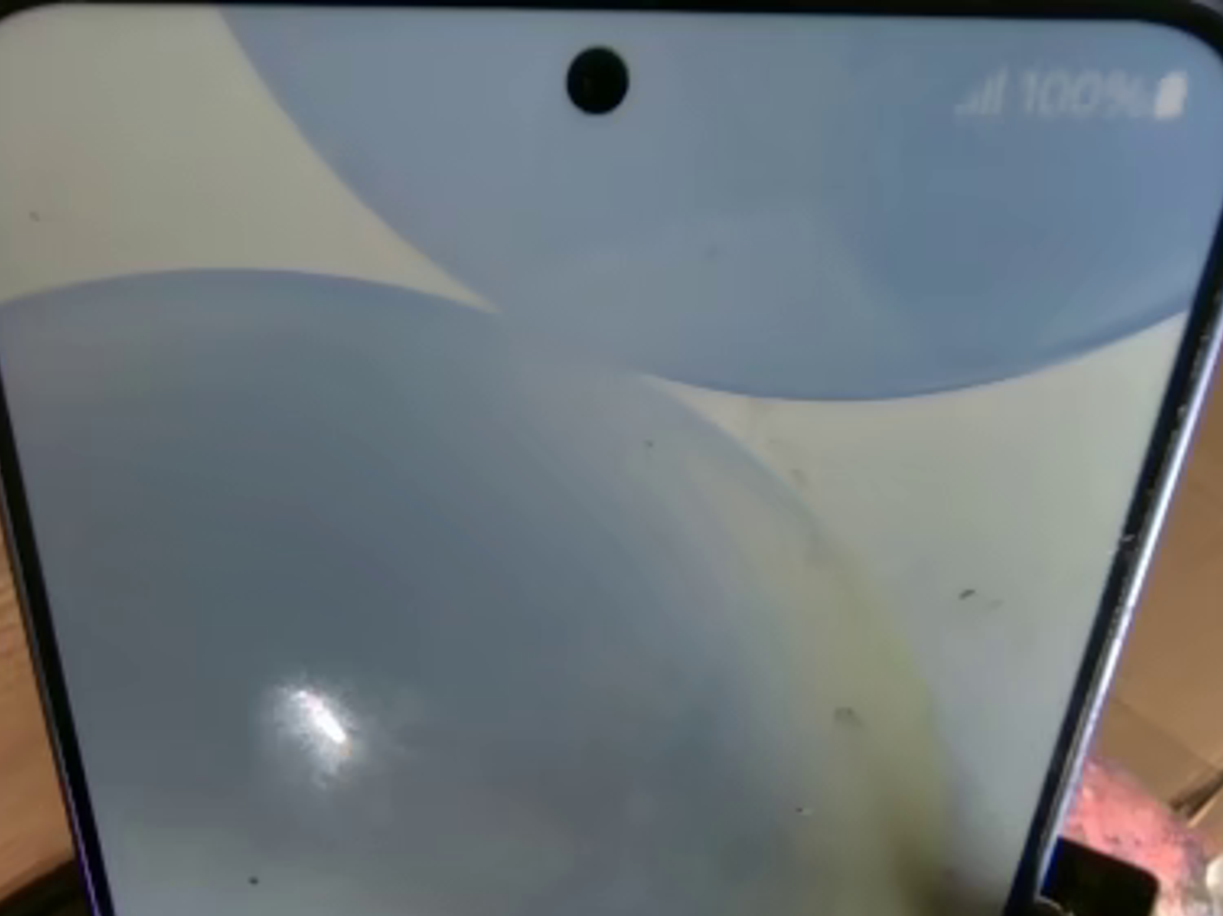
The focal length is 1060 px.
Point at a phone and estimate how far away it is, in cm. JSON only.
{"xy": [591, 356], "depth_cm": 7.0}
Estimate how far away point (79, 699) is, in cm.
8.3
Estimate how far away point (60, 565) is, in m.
0.078
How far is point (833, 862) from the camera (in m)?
0.088
